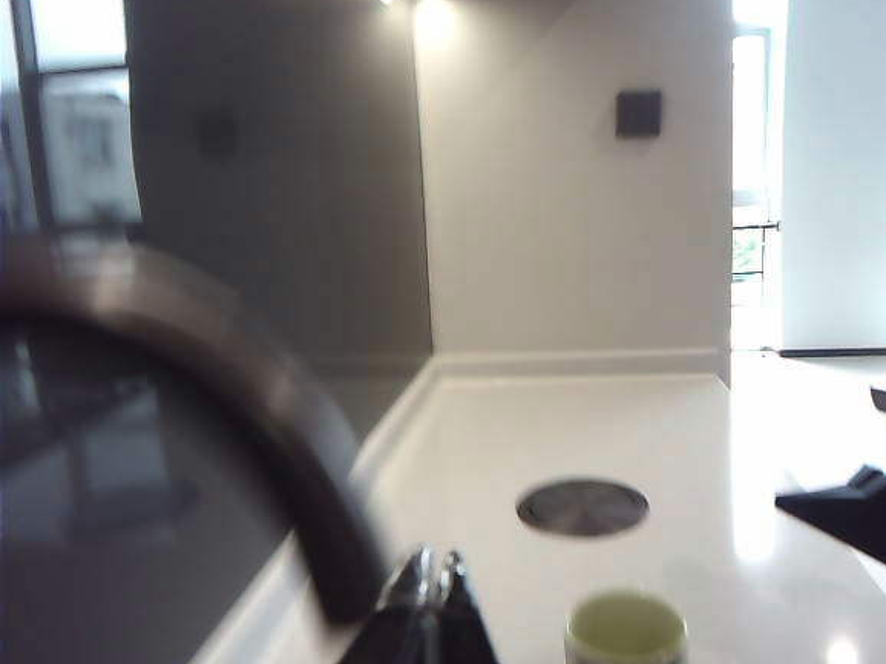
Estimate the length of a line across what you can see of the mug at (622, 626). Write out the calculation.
True size ≈ 8.6 cm
Edges: (567, 626), (685, 626)
Size in the image = 685 − 567 = 118 px
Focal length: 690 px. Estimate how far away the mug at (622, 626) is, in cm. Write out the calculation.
Distance from the camera = focal length × true size / size in the image = 690 × 8.6 / 118 = 50.3 cm
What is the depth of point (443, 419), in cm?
123.3
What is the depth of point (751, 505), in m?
0.856
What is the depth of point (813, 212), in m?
3.969
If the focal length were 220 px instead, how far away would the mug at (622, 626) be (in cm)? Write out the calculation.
Distance from the camera = focal length × true size / size in the image = 220 × 8.6 / 118 = 16.0 cm
